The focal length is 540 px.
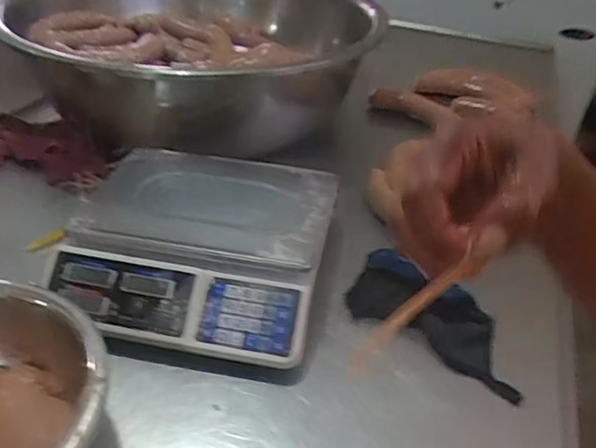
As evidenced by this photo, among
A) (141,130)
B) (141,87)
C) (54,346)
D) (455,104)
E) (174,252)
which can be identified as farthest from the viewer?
(455,104)

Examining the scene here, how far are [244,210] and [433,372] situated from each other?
0.316 meters

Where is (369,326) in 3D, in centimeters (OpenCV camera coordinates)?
(9.3, 13.3, 69.9)

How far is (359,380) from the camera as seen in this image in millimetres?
626

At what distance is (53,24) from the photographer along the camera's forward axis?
1.026 metres

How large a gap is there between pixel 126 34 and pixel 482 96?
776mm

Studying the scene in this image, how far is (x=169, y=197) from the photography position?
742mm

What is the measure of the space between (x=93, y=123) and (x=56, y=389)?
57.3 centimetres

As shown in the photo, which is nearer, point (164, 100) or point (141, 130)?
point (164, 100)

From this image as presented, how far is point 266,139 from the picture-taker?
42.99 inches

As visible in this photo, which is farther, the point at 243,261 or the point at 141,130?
the point at 141,130

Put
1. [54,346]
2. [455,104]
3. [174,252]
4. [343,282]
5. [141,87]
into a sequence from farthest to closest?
1. [455,104]
2. [141,87]
3. [343,282]
4. [174,252]
5. [54,346]

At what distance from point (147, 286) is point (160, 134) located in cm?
45.0

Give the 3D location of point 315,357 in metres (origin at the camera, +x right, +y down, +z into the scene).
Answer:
(0.022, 0.164, 0.661)

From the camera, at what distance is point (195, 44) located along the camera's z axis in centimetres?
108.1

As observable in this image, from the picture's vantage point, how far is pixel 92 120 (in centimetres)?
100.0

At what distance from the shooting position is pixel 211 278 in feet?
2.138

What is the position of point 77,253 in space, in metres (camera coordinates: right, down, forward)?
(-0.271, 0.036, 0.661)

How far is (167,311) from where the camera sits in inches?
25.12

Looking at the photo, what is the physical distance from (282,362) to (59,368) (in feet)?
0.804

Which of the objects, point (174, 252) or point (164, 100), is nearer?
point (174, 252)

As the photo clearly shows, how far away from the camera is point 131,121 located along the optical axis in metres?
0.984

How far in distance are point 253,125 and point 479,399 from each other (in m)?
0.632
